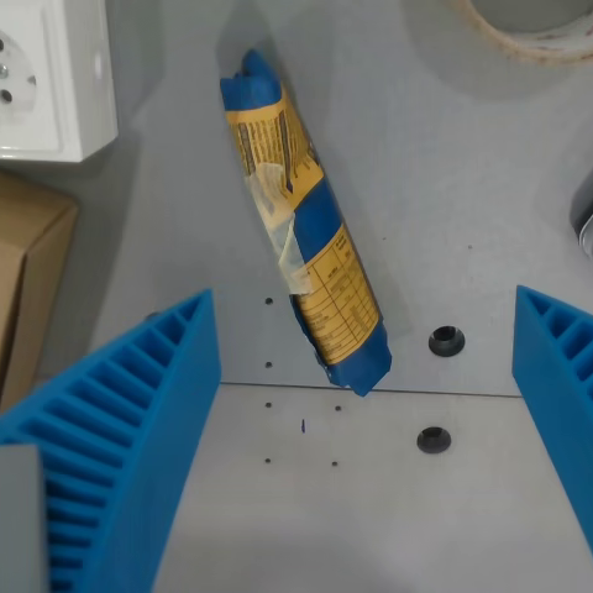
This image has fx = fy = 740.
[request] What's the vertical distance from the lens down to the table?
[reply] 32.3 cm.
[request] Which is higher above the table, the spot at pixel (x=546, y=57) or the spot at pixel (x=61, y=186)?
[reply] The spot at pixel (x=546, y=57).
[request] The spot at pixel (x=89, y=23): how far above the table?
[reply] 2.0 cm.
